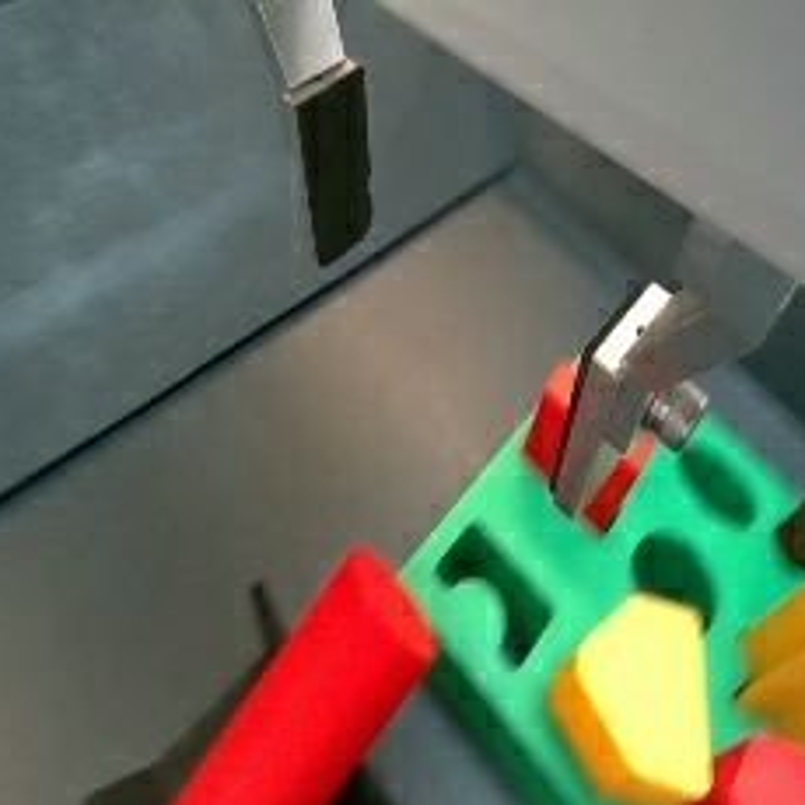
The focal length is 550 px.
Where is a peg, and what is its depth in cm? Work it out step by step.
Location: (299, 719)
Opposite edges: (236, 714), (341, 789)
Size in the image = sqrt((341 - 236)^2 + (789 - 714)^2) = 129 px
True size ≈ 5.0 cm
Distance from the camera = focal length * true size / size in the image = 550 * 5.0 / 129 = 21.3 cm
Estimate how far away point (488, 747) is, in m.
0.31
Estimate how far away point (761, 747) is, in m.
0.24
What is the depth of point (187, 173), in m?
0.40
